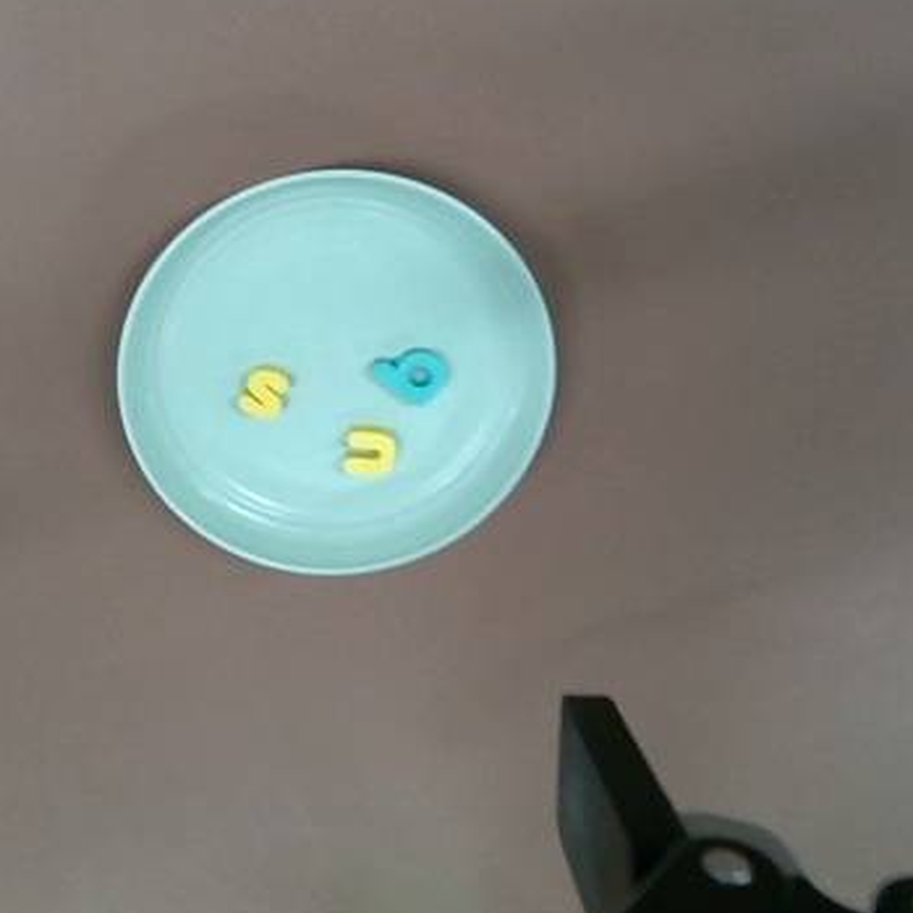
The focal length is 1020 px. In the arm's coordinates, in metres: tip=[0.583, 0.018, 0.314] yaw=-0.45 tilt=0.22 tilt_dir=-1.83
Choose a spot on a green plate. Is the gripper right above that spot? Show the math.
Green plate: at (281, 257)
Going straight down, the gripper lands at: (277, 257)
Offset right in the image ~ 0.002 m
Offset up in the image ~ 0.000 m
Image right, in the arm's axes = (cos(yaw), sin(yaw)) = (cos(-0.45), sin(-0.45)) = (0.900, -0.435)
Image up, in the arm's axes = (-sin(yaw), cos(yaw)) = (0.435, 0.900)
Move = offset right * image right + offset up * image up = 0.002 * (0.900, -0.435) + 0.000 * (0.435, 0.900) = (0.002, -0.001) m
New position = tip + move = (0.583, 0.018) + (0.002, -0.001) = (0.585, 0.017) m
Length of the move = sqrt(0.002**2 + (-0.001)**2) = 0.002 m
Lined up (within 0.02 m)? 0.002 < 0.02, so yes
